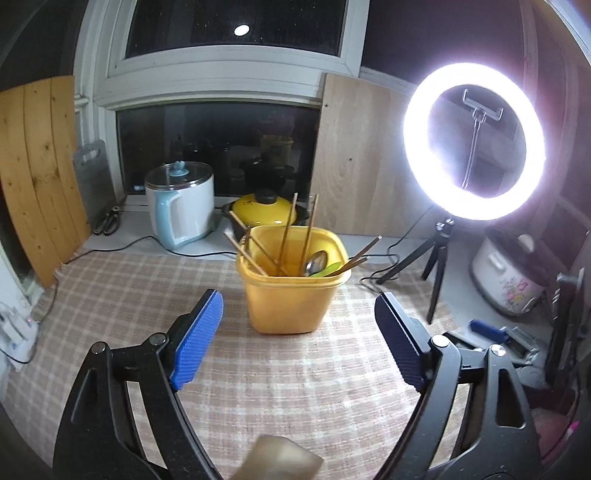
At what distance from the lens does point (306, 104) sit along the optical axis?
50.7 centimetres

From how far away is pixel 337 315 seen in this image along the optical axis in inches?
15.17

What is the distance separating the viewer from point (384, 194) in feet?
1.90

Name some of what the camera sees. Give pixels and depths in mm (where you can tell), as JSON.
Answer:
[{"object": "metal spoon", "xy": [315, 262], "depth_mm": 354}, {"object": "checked cloth", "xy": [121, 299], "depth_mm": 320}, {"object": "pale blue kettle", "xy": [181, 206], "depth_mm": 428}, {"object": "ring light", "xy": [472, 140]}, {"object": "yellow bin", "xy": [292, 295], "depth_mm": 271}, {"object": "yellow-lidded pot", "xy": [263, 211], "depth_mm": 470}]

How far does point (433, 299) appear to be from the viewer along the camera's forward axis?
371 mm

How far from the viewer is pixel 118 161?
0.53m

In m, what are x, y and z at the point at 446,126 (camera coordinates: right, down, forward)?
(0.434, -0.312, 0.502)

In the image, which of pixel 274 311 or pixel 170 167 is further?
pixel 170 167

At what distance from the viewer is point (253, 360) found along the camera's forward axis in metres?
0.29

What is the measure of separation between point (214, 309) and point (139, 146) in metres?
0.68

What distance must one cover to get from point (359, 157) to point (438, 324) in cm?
42.6

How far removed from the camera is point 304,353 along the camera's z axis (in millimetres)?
314

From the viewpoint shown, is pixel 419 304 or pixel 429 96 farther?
pixel 419 304

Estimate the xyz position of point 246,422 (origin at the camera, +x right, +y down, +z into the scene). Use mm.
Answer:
(-64, 241, 211)

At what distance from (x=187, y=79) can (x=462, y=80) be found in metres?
0.56

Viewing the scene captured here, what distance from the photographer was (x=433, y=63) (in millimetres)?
449

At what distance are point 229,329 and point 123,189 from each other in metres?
0.60
